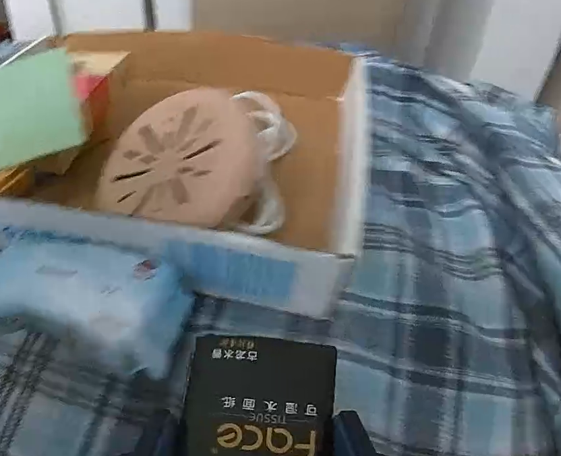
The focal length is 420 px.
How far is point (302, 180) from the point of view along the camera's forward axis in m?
0.223

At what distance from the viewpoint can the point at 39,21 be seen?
1387mm

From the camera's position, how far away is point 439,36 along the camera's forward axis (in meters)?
1.324

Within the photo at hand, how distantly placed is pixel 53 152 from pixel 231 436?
0.137 m

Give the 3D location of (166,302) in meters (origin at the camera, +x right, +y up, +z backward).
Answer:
(-0.038, -0.025, -0.135)

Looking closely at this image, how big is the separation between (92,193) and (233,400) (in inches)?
5.55

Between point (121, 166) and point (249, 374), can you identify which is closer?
point (249, 374)

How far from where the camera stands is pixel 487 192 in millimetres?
211

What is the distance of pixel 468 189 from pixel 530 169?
40 millimetres

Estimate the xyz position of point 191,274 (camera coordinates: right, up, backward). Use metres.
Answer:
(-0.033, -0.017, -0.153)

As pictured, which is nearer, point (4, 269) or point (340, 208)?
point (4, 269)

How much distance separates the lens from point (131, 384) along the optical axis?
5.32 inches

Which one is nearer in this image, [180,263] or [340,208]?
[180,263]

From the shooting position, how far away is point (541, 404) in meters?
0.141

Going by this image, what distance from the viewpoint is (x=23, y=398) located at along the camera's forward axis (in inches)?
4.87

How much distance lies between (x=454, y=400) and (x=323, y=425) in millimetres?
68

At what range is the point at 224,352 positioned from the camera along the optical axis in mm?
126

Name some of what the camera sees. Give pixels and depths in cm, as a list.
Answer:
- open cardboard box (143,231): 13.9 cm
- blue plaid cloth (487,282): 18.3 cm
- light blue wipes pack (90,302): 12.2 cm
- black tissue pack (259,437): 10.4 cm
